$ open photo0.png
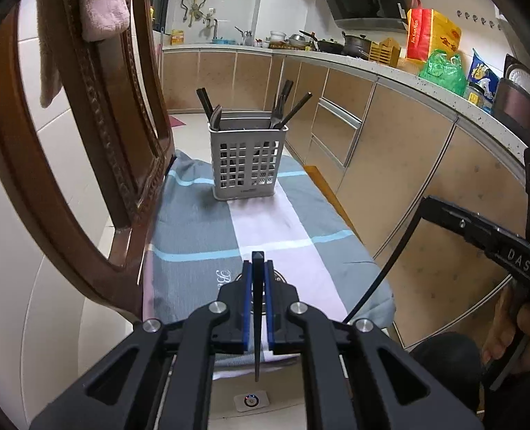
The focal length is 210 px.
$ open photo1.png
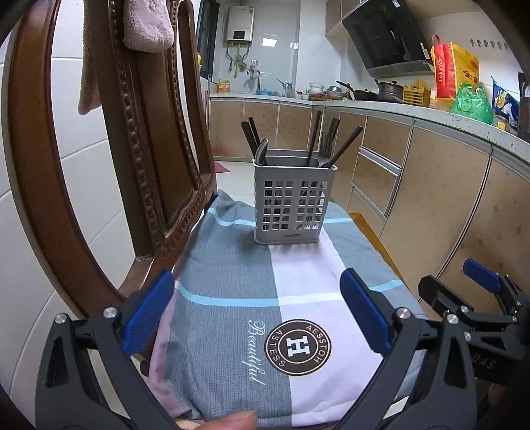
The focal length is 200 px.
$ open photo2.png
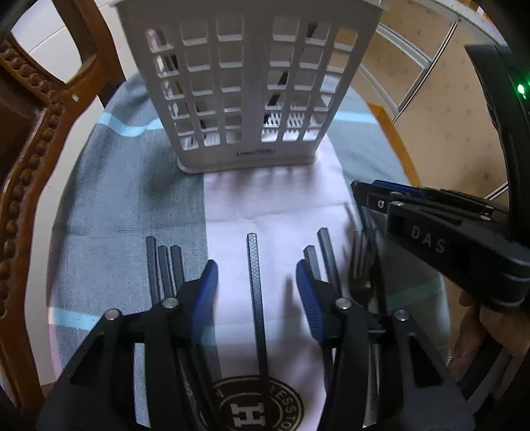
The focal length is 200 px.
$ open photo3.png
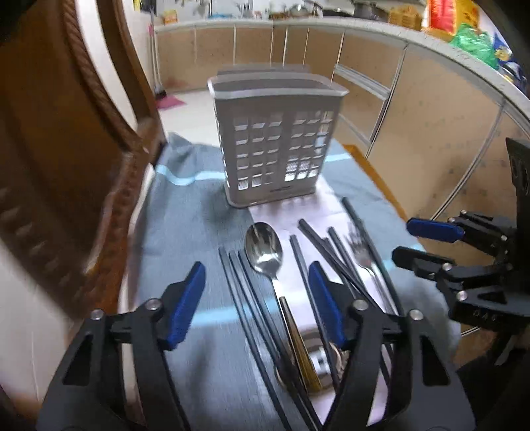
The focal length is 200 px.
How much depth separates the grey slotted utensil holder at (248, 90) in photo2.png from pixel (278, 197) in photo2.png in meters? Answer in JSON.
{"result_m": 0.046}
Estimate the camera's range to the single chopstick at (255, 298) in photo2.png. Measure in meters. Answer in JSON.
{"result_m": 0.127}
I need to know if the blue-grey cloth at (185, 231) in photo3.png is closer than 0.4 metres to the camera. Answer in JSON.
{"result": true}
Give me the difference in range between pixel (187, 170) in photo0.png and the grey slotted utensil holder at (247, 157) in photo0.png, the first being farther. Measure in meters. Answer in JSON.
{"result_m": 0.103}
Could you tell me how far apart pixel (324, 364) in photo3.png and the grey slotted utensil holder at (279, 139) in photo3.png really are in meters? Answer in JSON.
{"result_m": 0.235}
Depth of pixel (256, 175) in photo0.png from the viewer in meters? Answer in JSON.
{"result_m": 0.423}
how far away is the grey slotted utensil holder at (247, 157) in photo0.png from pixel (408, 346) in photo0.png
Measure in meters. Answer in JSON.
{"result_m": 0.834}
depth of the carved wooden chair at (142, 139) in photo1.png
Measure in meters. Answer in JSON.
{"result_m": 0.190}
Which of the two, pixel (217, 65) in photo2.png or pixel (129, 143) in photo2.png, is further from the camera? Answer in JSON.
{"result": "pixel (129, 143) in photo2.png"}
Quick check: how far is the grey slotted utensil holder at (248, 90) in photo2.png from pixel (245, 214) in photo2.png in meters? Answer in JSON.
{"result_m": 0.088}
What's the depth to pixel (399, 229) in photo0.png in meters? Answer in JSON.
{"result_m": 0.649}
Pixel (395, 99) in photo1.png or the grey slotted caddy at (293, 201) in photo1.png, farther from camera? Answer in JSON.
{"result": "pixel (395, 99) in photo1.png"}
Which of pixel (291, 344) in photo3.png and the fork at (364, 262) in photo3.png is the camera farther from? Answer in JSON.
{"result": "fork at (364, 262) in photo3.png"}
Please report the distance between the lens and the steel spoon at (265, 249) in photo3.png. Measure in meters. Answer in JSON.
{"result_m": 0.215}
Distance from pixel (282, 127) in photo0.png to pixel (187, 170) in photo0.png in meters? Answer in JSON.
{"result_m": 0.255}
